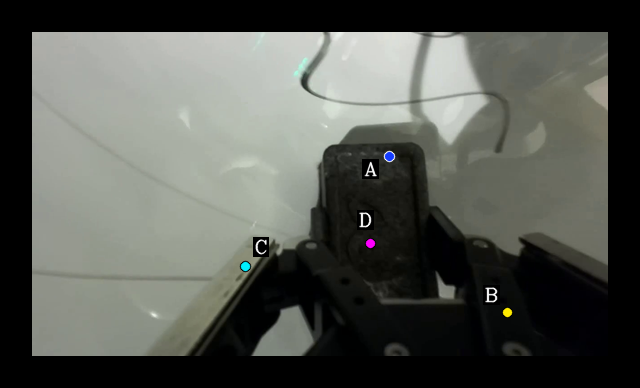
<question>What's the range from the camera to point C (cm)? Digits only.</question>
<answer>10.8</answer>
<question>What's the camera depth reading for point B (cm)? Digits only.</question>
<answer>8.3</answer>
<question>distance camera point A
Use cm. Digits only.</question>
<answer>16.8</answer>
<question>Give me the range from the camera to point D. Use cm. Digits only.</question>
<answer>15.8</answer>
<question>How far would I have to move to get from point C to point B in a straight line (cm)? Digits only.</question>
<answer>7.6</answer>
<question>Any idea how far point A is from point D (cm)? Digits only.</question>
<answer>4.5</answer>
